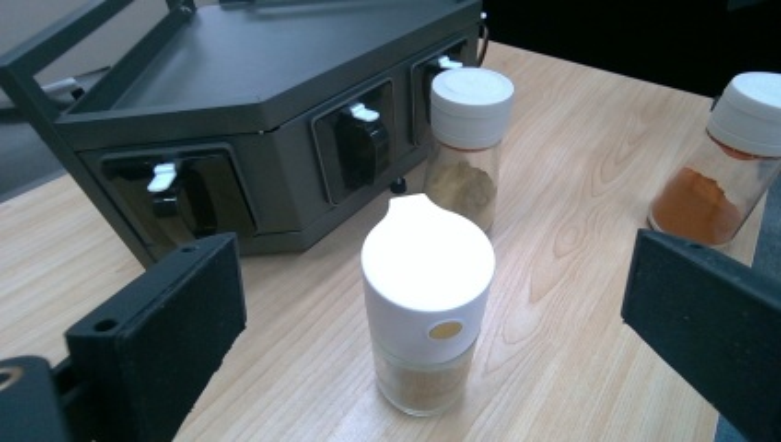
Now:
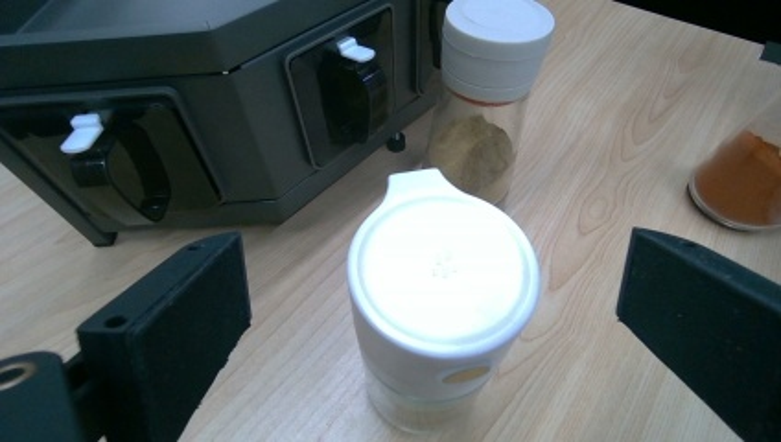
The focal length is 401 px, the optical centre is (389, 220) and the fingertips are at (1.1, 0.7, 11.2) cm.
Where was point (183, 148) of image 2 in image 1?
[232, 188]
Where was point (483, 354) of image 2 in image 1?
[459, 308]
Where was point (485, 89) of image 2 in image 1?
[465, 139]
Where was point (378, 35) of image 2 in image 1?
[381, 101]
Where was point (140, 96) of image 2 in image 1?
[205, 150]
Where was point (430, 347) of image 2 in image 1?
[418, 306]
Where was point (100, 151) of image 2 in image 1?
[174, 191]
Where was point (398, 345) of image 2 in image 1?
[393, 303]
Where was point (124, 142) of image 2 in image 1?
[185, 185]
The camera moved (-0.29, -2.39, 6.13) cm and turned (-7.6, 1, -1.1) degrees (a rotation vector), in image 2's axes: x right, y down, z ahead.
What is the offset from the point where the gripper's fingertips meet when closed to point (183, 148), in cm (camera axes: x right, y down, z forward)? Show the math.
Same point in image 1: (232, 188)
Lens distortion: small
Corrected for the turn = (232, 188) rotated by (7.6, -1, 1.1) degrees = (222, 130)
Disparity in x = 222 - 183 = 39 px
Pixels from centre = 222 - 389 = -167 px
Depth = (focal length * move right - pixels from centre * move ahead) / disparity = (401 * (-0.29) - (-167) * 6.13) / 39 = (-116.29 - (-1023.71)) / 39 = 907.42 / 39 = 23.3 cm
Right of the camera = (x - centre x) * depth / focal length = (183 - 389) * 23.3 / 401 = -12.0 cm
Down from the camera = (y - centre y) * depth / focal length = (148 - 220) * 23.3 / 401 = -4.2 cm
From the fingertips = (right, down, depth) - fingertips = (-12.0, -4.2, 23.3) - (1.1, 0.7, 11.2) = (-13.1, -4.9, 12.1) cm
Would the fingertips close on that exact spot? no
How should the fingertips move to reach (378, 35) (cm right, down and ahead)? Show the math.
Same point in image 1: (381, 101)
Lens distortion: small
Corrected for the turn = (381, 101) rotated by (7.6, -1, 1.1) degrees = (376, 40)
Disparity in y = 40 - 35 = 5 px, too small to triangulate
Estimated depth ≈ 25.9 cm
Right of the camera = (x - centre x) * depth / focal length = (378 - 389) * 25.9 / 401 = -0.7 cm
Down from the camera = (y - centre y) * depth / focal length = (35 - 220) * 25.9 / 401 = -11.9 cm
From the fingertips = (right, down, depth) - fingertips = (-0.7, -11.9, 25.9) - (1.1, 0.7, 11.2) = (-1.8, -12.6, 14.7) cm
Would the fingertips close on that exact spot? no
